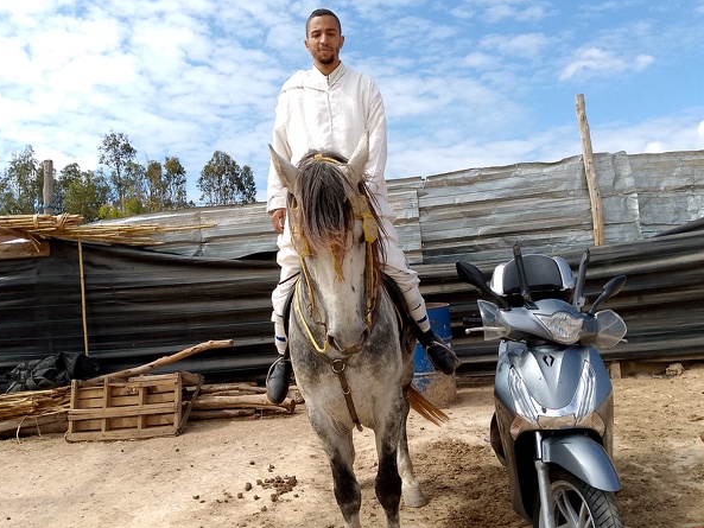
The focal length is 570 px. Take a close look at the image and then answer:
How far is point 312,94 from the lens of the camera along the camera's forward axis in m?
3.51

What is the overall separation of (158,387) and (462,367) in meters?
3.63

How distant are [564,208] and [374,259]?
17.8 ft

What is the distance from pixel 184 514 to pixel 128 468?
4.84ft

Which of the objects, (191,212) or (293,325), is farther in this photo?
(191,212)

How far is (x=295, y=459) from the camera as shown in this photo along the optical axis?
4.90m

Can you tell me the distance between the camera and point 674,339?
22.0 feet

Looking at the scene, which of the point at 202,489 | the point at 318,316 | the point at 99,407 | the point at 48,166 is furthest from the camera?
the point at 48,166

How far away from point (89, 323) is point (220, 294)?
1726 millimetres

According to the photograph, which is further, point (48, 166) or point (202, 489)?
point (48, 166)

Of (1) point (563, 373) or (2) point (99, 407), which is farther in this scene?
(2) point (99, 407)

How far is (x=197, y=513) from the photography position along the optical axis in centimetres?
392

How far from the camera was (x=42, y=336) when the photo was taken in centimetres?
723

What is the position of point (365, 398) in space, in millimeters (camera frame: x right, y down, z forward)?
(64, 662, 2819)

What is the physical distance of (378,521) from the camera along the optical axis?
11.6ft

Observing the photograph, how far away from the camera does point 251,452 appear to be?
525 centimetres

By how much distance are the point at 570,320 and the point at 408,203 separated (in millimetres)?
5348

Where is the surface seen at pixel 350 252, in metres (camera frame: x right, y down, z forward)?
(-0.01, -0.05, 2.43)

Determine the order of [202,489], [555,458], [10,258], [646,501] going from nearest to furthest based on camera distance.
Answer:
[555,458] < [646,501] < [202,489] < [10,258]

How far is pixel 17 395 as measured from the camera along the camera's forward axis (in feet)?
20.6

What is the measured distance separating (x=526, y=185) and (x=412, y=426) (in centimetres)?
370

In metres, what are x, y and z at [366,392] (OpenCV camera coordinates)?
(0.07, 0.63, 2.80)

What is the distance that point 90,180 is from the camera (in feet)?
80.5
